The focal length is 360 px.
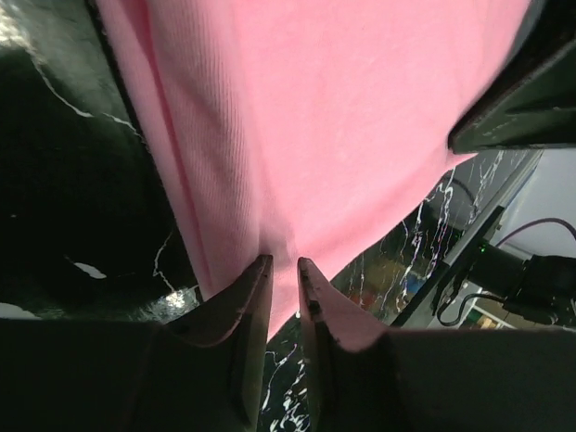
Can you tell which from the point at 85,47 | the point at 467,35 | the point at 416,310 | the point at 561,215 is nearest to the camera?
the point at 85,47

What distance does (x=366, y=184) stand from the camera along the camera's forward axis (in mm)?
183

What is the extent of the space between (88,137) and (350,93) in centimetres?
9.9

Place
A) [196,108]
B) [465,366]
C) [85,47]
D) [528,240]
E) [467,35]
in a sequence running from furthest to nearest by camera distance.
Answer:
[528,240] → [467,35] → [196,108] → [85,47] → [465,366]

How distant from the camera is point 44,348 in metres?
0.031

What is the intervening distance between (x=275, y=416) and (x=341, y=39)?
0.238 metres

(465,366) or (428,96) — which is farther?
(428,96)

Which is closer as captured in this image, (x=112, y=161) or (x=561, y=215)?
(x=112, y=161)

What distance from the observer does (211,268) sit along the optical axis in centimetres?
12.8

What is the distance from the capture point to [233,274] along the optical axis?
0.132 meters

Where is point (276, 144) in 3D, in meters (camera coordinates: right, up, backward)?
(-0.004, 0.026, -0.130)

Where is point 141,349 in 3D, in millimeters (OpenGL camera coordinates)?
(-14, -12, -33)

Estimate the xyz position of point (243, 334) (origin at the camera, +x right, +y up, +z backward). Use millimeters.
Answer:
(-10, -27, -81)

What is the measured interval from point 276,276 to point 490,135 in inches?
6.53

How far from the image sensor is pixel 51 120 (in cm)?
7.5

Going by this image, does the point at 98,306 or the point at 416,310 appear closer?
the point at 98,306

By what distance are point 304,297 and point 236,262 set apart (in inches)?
1.16

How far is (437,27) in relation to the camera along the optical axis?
0.160m

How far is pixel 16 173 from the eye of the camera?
2.94 inches

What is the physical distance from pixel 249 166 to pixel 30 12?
0.063 m

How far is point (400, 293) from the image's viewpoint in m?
0.355

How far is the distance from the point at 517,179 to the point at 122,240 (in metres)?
0.642

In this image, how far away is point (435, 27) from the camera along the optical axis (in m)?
0.159
